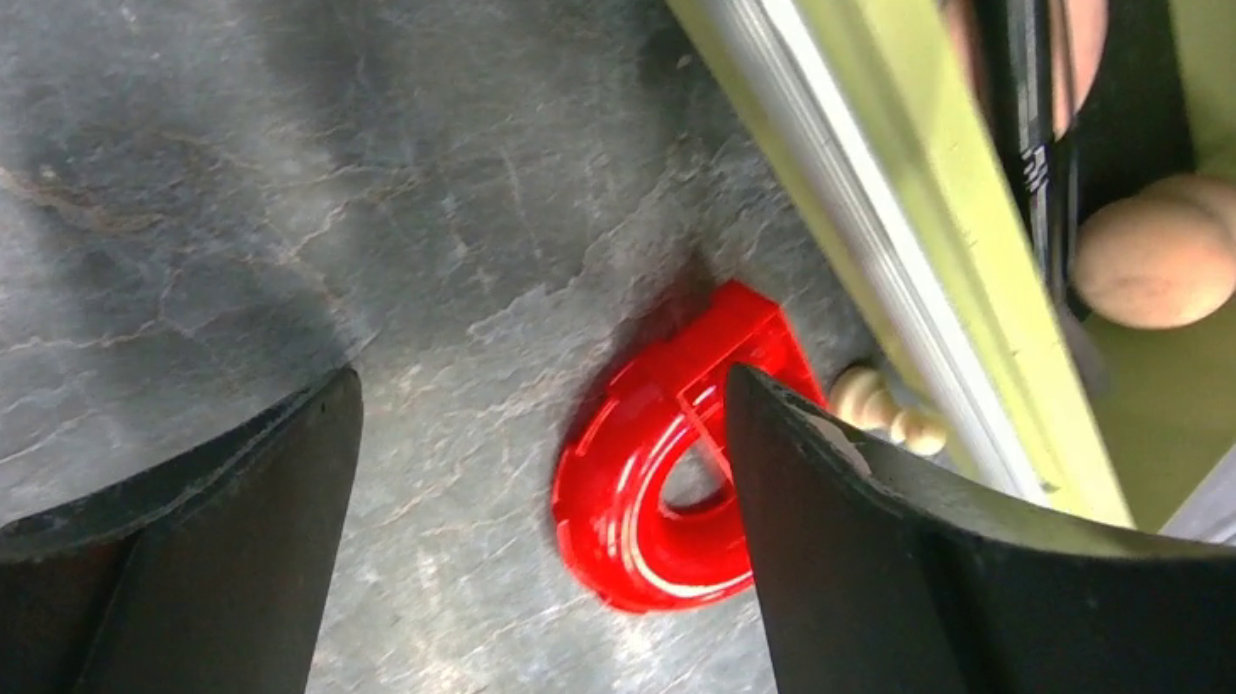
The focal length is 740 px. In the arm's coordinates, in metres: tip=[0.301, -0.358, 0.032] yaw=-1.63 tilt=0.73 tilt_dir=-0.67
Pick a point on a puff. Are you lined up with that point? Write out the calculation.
Puff: at (1080, 11)
Going straight down, the gripper lands at: (497, 351)
Gap right in the image ≈ 0.131 m
Gap up in the image ≈ 0.073 m
Image right, in the arm's axes = (cos(yaw), sin(yaw)) = (cos(-1.63), sin(-1.63)) = (-0.059, -0.998)
Image up, in the arm's axes = (-sin(yaw), cos(yaw)) = (0.998, -0.059)
Move = gap right × image right + gap up × image up = 0.131 × (-0.059, -0.998) + 0.073 × (0.998, -0.059) = (0.065, -0.135) m
New position = tip + move = (0.301, -0.358) + (0.065, -0.135) = (0.366, -0.493) m
Distance to move = √(0.065² + (-0.135)²) = 0.150 m
Lined up (within 0.02 m)? 0.150 ≥ 0.02, so no
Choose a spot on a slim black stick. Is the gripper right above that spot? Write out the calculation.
Slim black stick: at (1028, 53)
Going straight down, the gripper lands at: (497, 351)
Gap right in the image ≈ 0.104 m
Gap up in the image ≈ 0.063 m
Image right, in the arm's axes = (cos(yaw), sin(yaw)) = (cos(-1.63), sin(-1.63)) = (-0.059, -0.998)
Image up, in the arm's axes = (-sin(yaw), cos(yaw)) = (0.998, -0.059)
Move = gap right × image right + gap up × image up = 0.104 × (-0.059, -0.998) + 0.063 × (0.998, -0.059) = (0.057, -0.108) m
New position = tip + move = (0.301, -0.358) + (0.057, -0.108) = (0.358, -0.466) m
Distance to move = √(0.057² + (-0.108)²) = 0.122 m
Lined up (within 0.02 m)? 0.122 ≥ 0.02, so no
